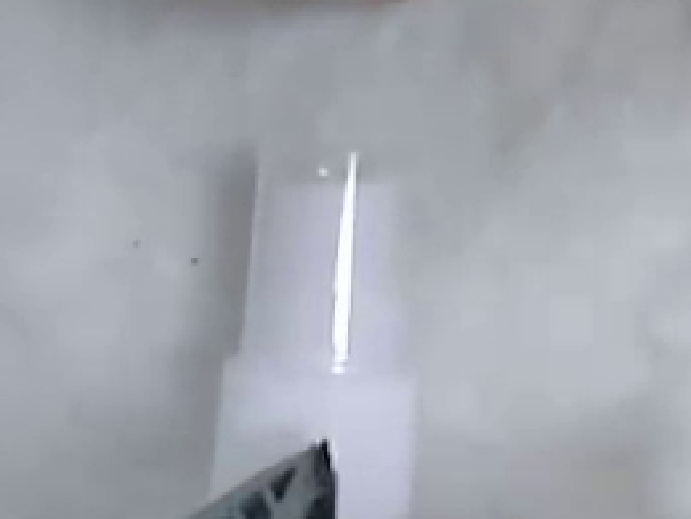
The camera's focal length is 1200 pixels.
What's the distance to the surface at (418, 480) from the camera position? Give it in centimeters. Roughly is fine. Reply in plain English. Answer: That's 15cm.
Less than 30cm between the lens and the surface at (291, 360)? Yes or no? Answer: Yes.
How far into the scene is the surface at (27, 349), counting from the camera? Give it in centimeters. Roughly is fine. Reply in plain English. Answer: Its depth is about 17cm.
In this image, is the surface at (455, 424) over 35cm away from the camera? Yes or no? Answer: No.
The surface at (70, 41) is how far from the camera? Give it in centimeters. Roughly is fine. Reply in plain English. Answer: The depth is 17cm.
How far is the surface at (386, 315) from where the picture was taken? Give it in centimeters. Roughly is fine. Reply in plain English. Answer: About 15cm from the camera.
